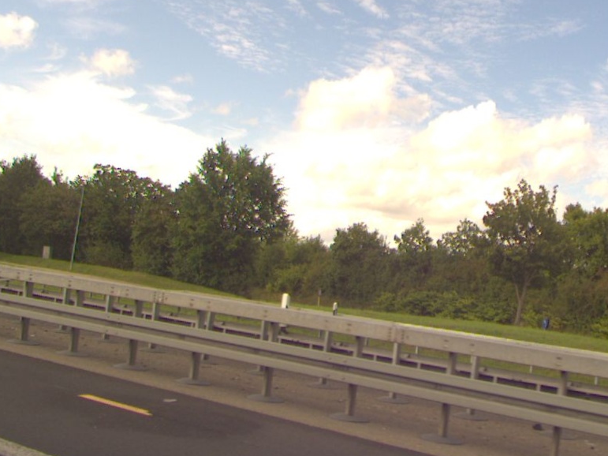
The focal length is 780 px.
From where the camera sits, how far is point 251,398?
1020cm

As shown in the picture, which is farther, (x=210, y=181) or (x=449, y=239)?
(x=449, y=239)

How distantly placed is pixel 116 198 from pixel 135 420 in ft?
235

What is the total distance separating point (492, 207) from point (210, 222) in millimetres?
29404

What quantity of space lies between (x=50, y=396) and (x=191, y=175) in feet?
189

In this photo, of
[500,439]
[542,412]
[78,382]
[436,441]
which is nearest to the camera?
[542,412]

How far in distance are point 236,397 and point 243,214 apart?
52770 mm

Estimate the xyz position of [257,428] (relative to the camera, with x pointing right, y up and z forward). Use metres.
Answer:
(-0.48, -2.01, 8.10)

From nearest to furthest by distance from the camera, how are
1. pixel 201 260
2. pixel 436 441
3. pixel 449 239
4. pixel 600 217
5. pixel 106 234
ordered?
pixel 436 441
pixel 600 217
pixel 201 260
pixel 449 239
pixel 106 234

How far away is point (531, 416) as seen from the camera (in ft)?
25.1

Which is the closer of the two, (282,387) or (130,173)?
(282,387)

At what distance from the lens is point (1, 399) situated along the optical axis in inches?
322

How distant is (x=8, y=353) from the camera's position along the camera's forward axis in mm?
12019

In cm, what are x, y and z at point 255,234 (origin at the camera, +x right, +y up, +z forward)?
(-367, -58, 6319)

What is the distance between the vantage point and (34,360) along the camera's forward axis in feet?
37.9

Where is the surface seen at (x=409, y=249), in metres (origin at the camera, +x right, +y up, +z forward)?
(10.49, -2.06, 76.25)

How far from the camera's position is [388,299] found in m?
73.8

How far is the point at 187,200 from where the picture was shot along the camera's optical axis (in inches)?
2572

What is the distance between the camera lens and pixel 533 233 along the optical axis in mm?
38870

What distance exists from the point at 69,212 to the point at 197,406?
252 ft

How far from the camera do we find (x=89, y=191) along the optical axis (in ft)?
265

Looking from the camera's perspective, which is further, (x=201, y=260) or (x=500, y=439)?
(x=201, y=260)

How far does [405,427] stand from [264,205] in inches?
2174
